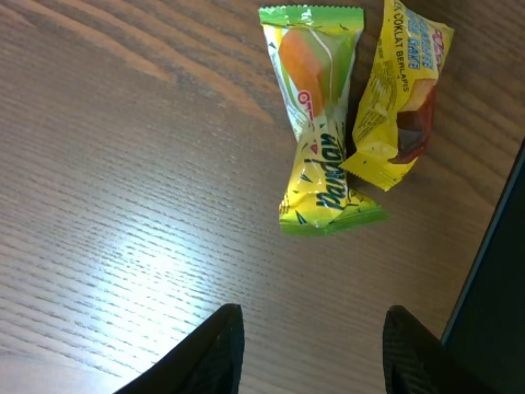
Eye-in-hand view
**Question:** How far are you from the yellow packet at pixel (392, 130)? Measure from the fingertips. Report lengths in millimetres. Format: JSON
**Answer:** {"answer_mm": 119}

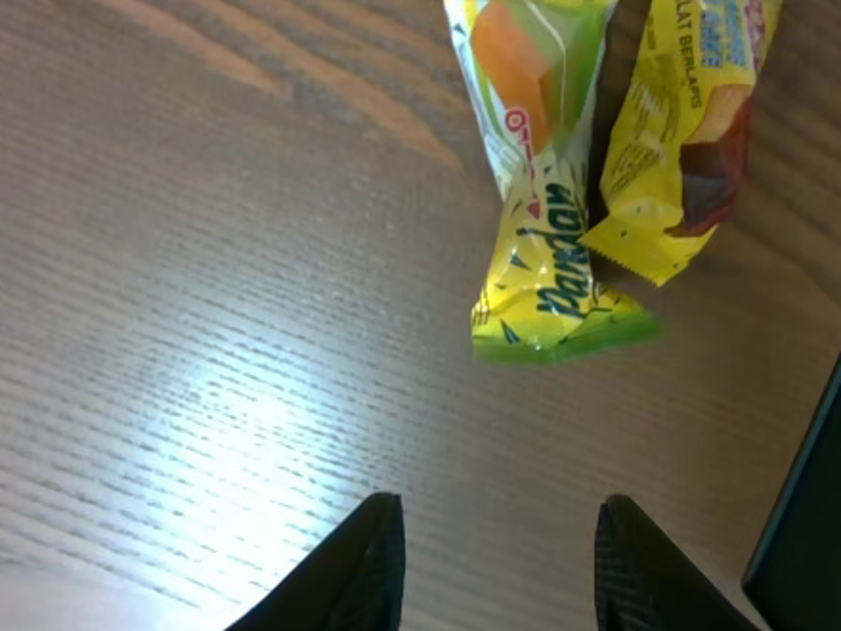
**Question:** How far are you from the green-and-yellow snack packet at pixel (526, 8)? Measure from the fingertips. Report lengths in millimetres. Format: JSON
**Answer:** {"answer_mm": 153}

